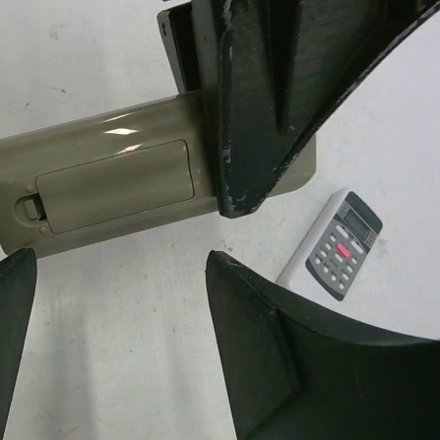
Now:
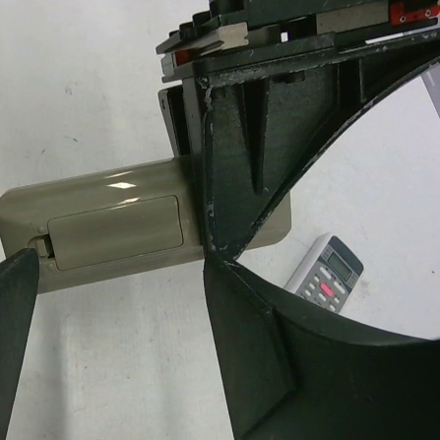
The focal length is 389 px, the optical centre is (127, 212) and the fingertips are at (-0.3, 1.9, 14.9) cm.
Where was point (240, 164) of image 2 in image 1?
[262, 99]
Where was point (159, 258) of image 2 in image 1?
[167, 213]
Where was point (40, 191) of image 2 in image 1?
[25, 143]
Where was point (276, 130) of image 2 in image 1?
[307, 53]
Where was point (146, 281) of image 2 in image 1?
[147, 245]
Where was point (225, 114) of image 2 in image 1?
[245, 35]
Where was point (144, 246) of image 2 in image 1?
[150, 200]
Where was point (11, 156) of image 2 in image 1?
out of view
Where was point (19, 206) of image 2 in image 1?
[1, 162]
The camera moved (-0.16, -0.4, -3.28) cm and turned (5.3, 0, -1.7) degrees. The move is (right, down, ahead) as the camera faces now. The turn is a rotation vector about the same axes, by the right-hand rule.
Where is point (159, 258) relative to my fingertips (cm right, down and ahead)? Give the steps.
Match in image 1: (167, 213)
Lens distortion: small
Corrected for the turn = (167, 213) rotated by (-5.3, 0, 1.7) degrees = (167, 250)
Disparity in x = 167 - 159 = 8 px, too small to triangulate
Depth ≈ 17.1 cm
Right of the camera = (x - centre x) × depth / focal length = (159 - 127) × 17.1 / 389 = 1.4 cm
Down from the camera = (y - centre y) × depth / focal length = (258 - 212) × 17.1 / 389 = 2.0 cm
From the fingertips = (right, down, depth) - fingertips = (1.4, 2.0, 17.1) - (-0.3, 1.9, 14.9) = (1.7, 0.1, 2.2) cm
Between the fingers? maybe
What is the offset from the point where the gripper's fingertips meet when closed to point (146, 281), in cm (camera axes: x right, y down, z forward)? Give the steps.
Match in image 1: (147, 245)
Lens distortion: small
Corrected for the turn = (147, 245) rotated by (-5.3, 0, 1.7) degrees = (146, 282)
Disparity in y = 282 - 281 = 1 px, too small to triangulate
Depth ≈ 31.8 cm
Right of the camera = (x - centre x) × depth / focal length = (146 - 127) × 31.8 / 389 = 1.6 cm
Down from the camera = (y - centre y) × depth / focal length = (281 - 212) × 31.8 / 389 = 5.6 cm
From the fingertips = (right, down, depth) - fingertips = (1.6, 5.6, 31.8) - (-0.3, 1.9, 14.9) = (1.9, 3.7, 16.9) cm
Between the fingers? no
